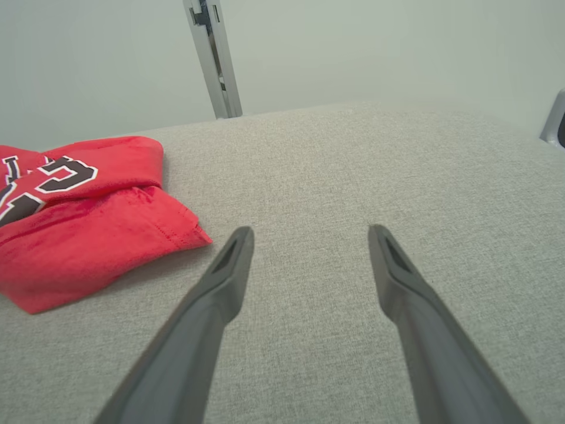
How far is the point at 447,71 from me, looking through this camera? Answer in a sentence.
The z-distance from the camera to the point at 447,71 is 77.8 centimetres.
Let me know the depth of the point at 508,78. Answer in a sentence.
The picture puts the point at 508,78 at a depth of 78.5 centimetres.
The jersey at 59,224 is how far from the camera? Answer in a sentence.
The distance between the lens and the jersey at 59,224 is 22.1 centimetres.
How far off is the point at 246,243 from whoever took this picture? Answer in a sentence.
Relative to the camera, the point at 246,243 sits at a depth of 10.4 centimetres.
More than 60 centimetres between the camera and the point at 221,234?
No
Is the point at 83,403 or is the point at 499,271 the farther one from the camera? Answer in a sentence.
Measured from the camera, the farther of the point at 83,403 and the point at 499,271 is the point at 499,271.
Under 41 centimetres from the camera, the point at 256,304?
Yes
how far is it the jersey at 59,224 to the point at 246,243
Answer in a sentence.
The vector from the jersey at 59,224 to the point at 246,243 has a length of 19.2 centimetres.
